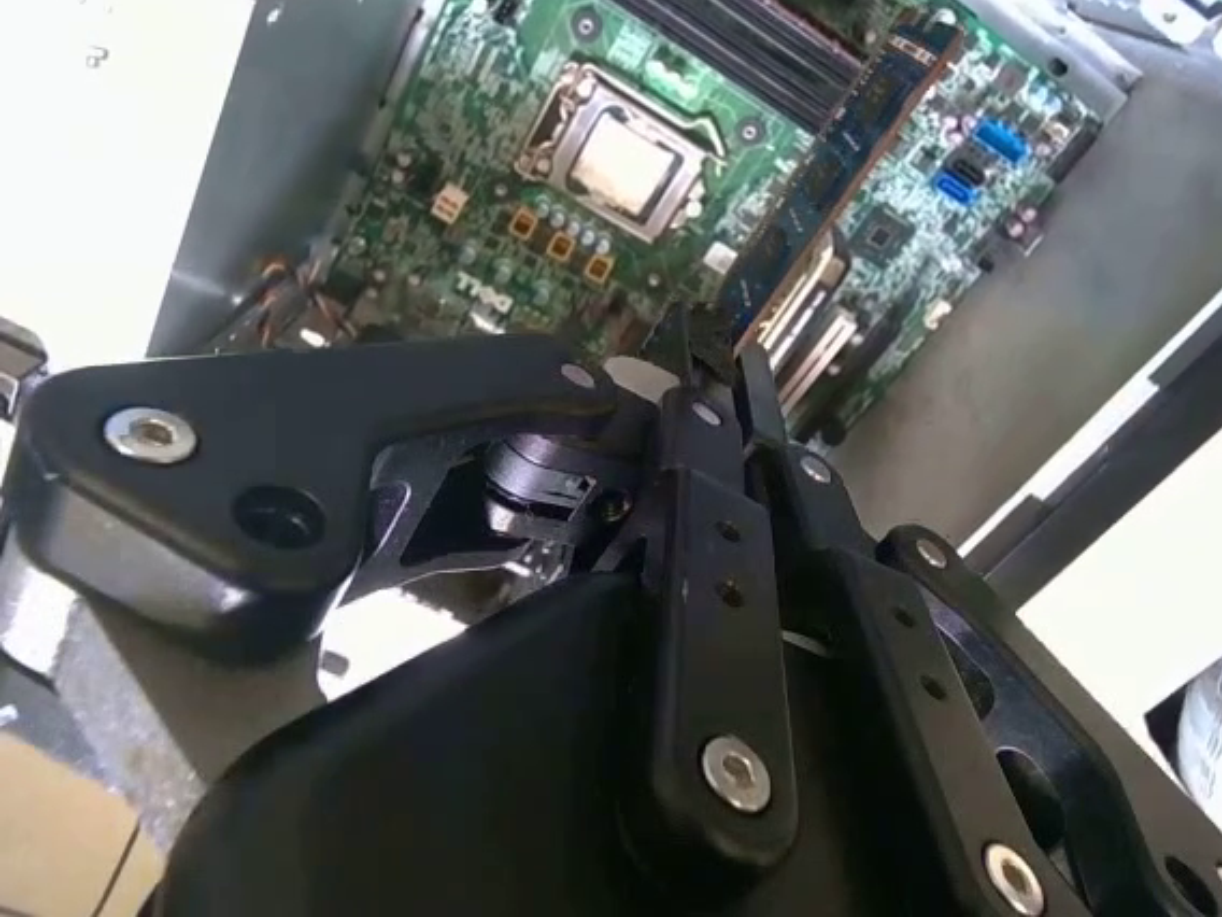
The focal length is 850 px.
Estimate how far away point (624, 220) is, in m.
0.36
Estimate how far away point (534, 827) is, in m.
0.06
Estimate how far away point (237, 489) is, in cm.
6.9
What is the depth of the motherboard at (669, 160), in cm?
35.2
